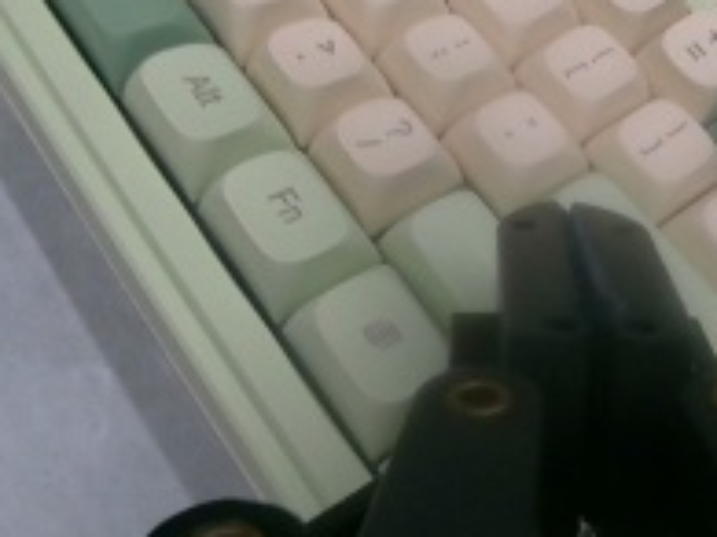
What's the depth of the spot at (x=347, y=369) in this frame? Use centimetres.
10.5
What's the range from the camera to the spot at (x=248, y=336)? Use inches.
4.5
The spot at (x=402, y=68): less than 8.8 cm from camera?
no
